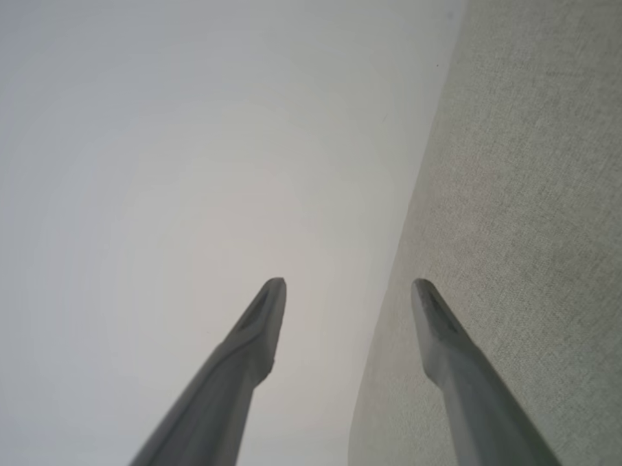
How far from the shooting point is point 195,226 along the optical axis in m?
0.609

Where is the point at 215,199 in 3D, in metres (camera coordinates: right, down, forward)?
(-0.168, -0.059, 0.588)

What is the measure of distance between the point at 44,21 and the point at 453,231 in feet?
1.947

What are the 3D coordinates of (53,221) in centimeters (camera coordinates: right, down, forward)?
(-43.7, -2.0, 58.0)

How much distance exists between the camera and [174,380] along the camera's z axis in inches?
30.16

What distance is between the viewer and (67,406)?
2.512 ft

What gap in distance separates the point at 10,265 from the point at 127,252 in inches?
8.11

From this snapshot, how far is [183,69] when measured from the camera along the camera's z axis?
19.48 inches

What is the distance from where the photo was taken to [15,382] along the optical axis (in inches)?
28.49

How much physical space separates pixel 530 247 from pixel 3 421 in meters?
1.098

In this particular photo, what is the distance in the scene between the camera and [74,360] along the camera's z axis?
716mm

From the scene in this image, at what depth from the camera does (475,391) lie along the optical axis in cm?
6.6

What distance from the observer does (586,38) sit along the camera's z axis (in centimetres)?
13.4

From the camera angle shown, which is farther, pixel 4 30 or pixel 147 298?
pixel 147 298

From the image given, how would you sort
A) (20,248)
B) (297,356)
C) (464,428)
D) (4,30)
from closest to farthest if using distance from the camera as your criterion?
(464,428) < (4,30) < (20,248) < (297,356)

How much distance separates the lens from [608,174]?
0.121 metres

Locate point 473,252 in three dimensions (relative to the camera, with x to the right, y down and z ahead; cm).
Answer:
(11.7, 1.4, 22.1)

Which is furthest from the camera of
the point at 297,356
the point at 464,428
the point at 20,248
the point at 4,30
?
the point at 297,356

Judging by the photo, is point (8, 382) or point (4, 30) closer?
point (4, 30)

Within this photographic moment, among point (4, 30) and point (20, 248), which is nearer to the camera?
point (4, 30)

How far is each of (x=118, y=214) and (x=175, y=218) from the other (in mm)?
92

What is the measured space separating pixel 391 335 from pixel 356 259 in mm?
243

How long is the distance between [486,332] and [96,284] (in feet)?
2.236
